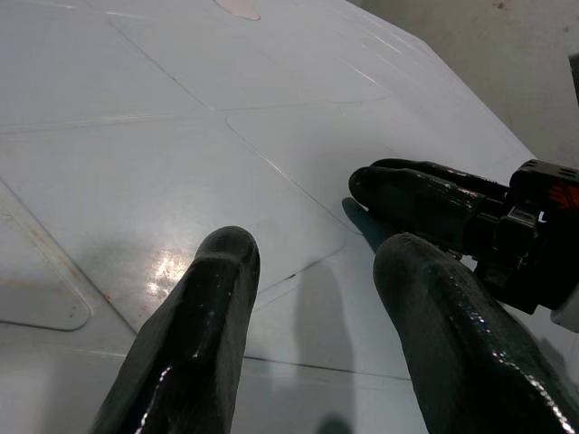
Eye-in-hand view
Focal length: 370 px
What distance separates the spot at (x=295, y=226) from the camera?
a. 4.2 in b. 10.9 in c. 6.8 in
c
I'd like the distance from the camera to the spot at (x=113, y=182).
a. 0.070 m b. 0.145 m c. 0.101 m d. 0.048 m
b
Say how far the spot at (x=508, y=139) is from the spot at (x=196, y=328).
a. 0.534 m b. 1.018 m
a
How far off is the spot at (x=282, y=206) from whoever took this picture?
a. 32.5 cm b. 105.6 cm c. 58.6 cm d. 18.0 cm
d
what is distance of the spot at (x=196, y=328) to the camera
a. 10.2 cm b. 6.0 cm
b
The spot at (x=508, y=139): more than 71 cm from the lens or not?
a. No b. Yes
a
